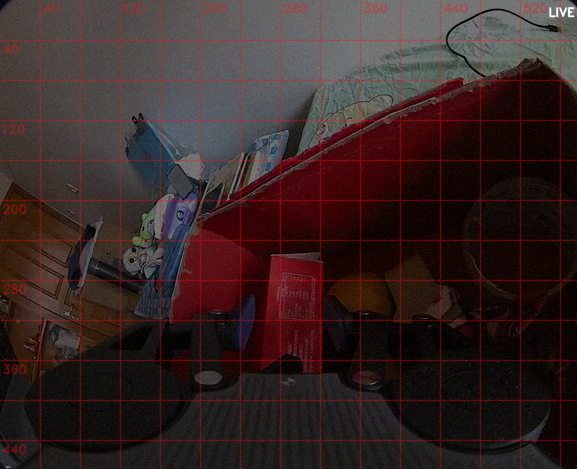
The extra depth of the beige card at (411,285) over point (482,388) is 116 millimetres.
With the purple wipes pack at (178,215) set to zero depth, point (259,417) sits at -607 millimetres.
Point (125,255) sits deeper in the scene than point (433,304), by 728 millimetres.
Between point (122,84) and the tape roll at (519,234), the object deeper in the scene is point (122,84).
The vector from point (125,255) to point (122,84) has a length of 610 millimetres.
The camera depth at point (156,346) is 67 millimetres.
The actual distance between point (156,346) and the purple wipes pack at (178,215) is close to 641 millimetres.
